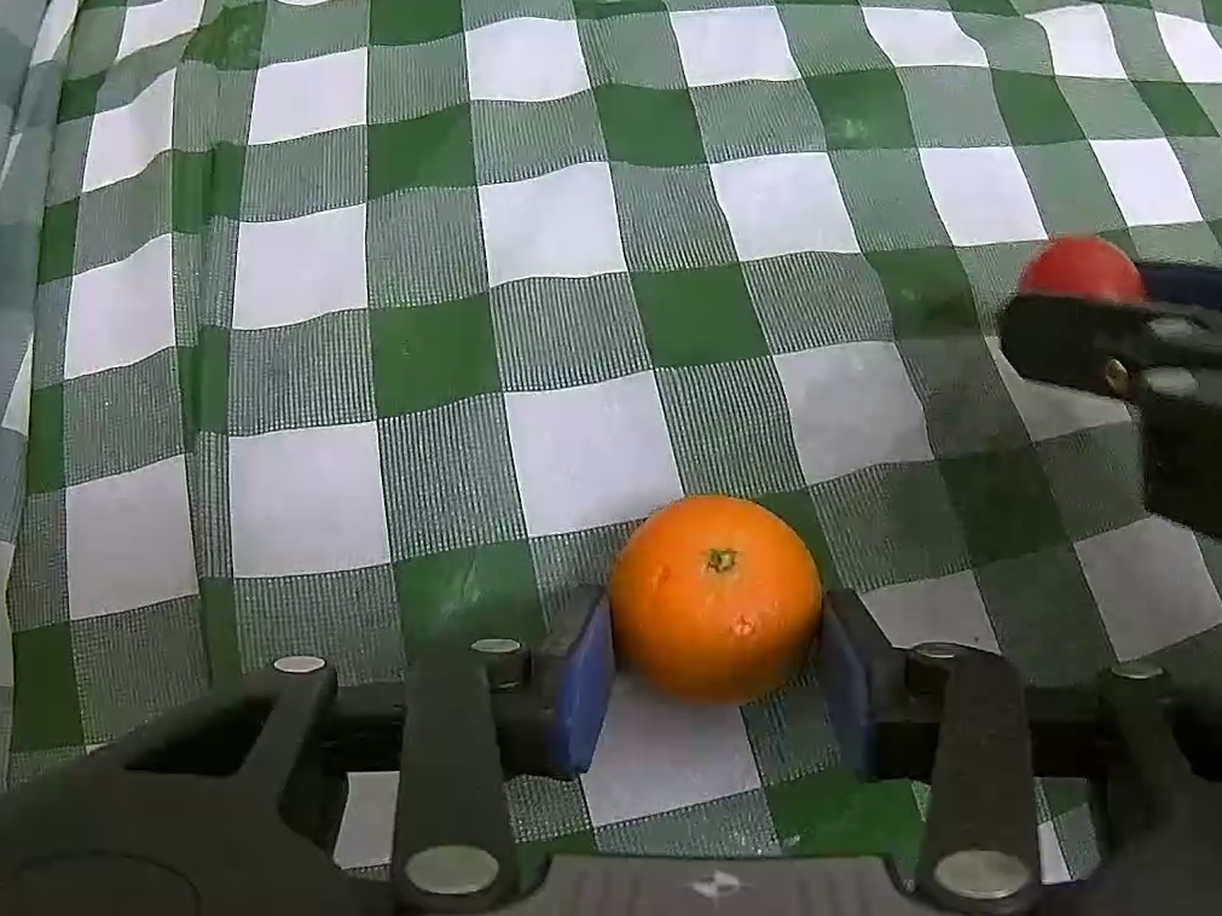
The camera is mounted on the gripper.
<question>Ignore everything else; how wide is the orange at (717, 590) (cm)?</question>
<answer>about 3.4 centimetres</answer>
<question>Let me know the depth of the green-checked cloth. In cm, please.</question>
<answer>about 23.7 centimetres</answer>
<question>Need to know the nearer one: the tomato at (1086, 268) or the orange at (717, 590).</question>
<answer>the orange</answer>
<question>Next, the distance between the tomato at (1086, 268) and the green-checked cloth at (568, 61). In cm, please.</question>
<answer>about 14.9 centimetres</answer>
